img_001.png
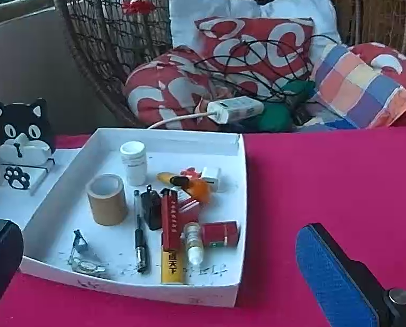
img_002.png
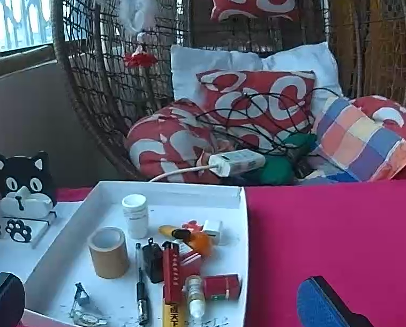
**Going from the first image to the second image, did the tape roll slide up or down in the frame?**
down

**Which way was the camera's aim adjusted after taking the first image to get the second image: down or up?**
up

